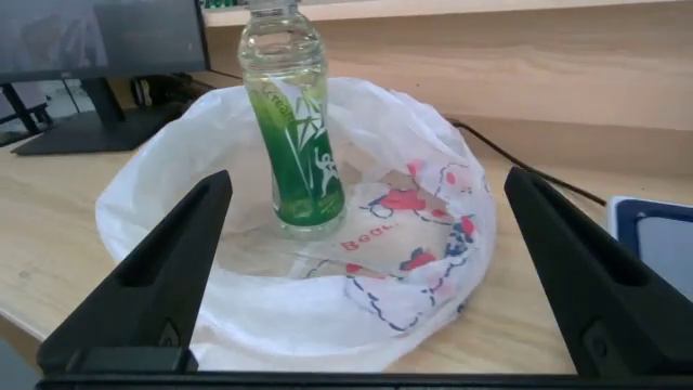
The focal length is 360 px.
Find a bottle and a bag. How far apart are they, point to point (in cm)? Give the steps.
Bottle: at (279, 48), depth ≈ 25.2 cm
Bag: at (328, 304), depth ≈ 23.8 cm
Difference in the image plane ≈ 18.2 cm
Depth difference = 25.2 − 23.8 = 1.4 cm
Total distance = √(difference in the image plane² + depth difference²) = √(18.2² + 1.4²) = 18.3 cm
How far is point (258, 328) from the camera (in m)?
0.229
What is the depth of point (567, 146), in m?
0.448
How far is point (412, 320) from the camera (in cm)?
22.2
